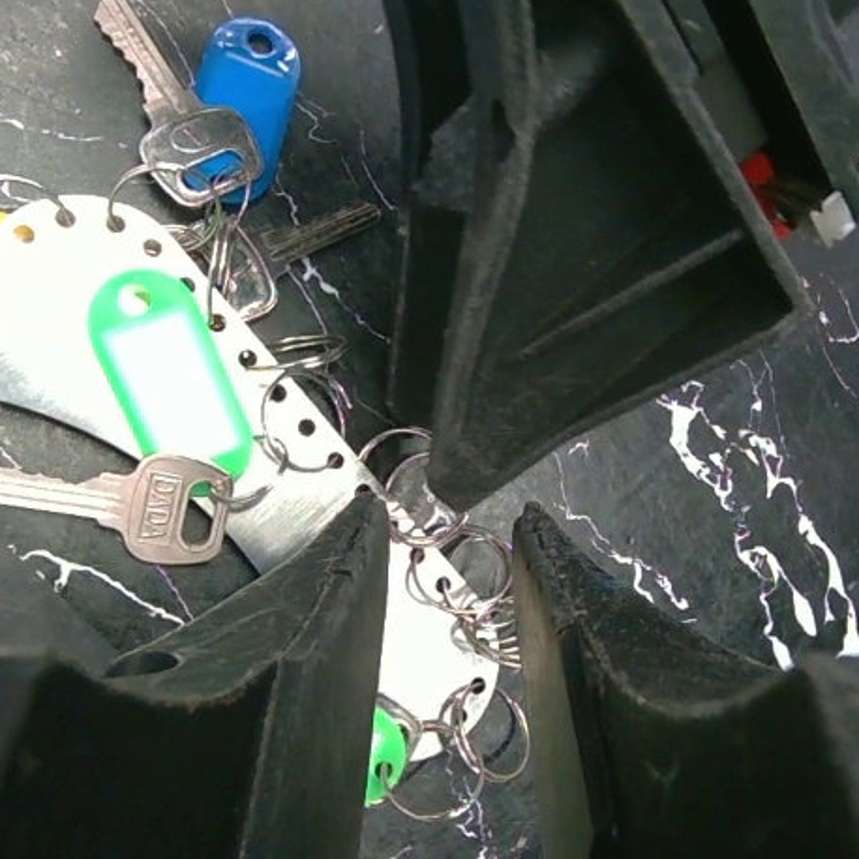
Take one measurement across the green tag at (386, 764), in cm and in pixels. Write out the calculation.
Physical span ≈ 1.8 cm
Opposite edges: (383, 799), (391, 721)
Apparent span = √((391 − 383)² + (799 − 721)²) = 78 px
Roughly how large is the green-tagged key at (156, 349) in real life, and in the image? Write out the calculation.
Physical span ≈ 4.2 cm
Opposite edges: (121, 274), (209, 461)
Apparent span = √((209 − 121)² + (461 − 274)²) = 207 px
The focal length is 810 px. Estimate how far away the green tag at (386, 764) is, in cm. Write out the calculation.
Depth = focal length × physical span / apparent span = 810 × 1.8 / 78 = 18.7 cm
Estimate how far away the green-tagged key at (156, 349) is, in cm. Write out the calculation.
Depth = focal length × physical span / apparent span = 810 × 4.2 / 207 = 16.4 cm
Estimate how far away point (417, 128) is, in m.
0.163
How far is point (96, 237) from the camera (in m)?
0.165
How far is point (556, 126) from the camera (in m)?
0.124
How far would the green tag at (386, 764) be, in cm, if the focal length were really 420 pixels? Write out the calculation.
Depth = focal length × physical span / apparent span = 420 × 1.8 / 78 = 9.7 cm
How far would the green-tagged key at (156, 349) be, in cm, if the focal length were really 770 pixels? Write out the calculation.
Depth = focal length × physical span / apparent span = 770 × 4.2 / 207 = 15.6 cm
